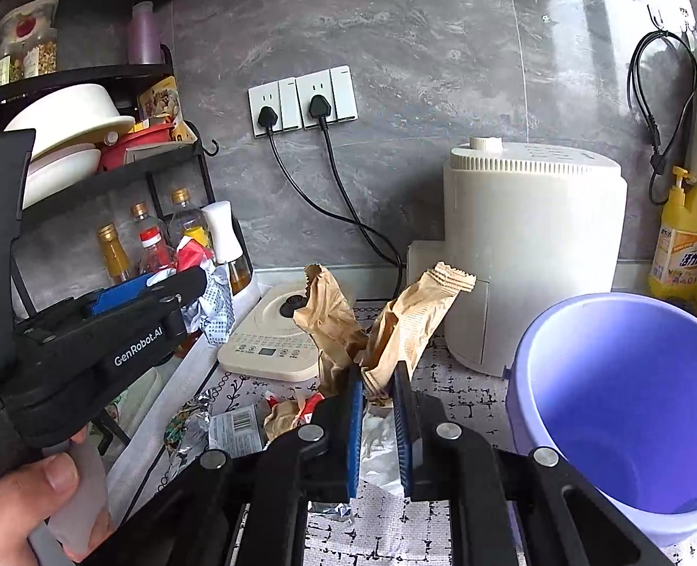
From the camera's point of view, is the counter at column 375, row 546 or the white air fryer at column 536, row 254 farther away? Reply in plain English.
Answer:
My answer is the white air fryer.
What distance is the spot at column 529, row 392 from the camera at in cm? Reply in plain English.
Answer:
13.9 centimeters or so.
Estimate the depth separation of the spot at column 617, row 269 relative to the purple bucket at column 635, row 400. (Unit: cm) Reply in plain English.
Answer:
The spot at column 617, row 269 is 25.0 centimeters farther back.
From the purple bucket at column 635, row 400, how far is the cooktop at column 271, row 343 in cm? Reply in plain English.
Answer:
Roughly 45.5 centimeters.
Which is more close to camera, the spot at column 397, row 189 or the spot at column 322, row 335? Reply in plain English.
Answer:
The spot at column 322, row 335 is nearer.
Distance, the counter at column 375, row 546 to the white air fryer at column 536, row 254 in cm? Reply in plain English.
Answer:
They're about 29.9 centimeters apart.
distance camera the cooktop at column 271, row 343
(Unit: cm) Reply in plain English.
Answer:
Around 45.1 centimeters.
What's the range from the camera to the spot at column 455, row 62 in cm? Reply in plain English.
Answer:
The spot at column 455, row 62 sits about 36.9 centimeters away.
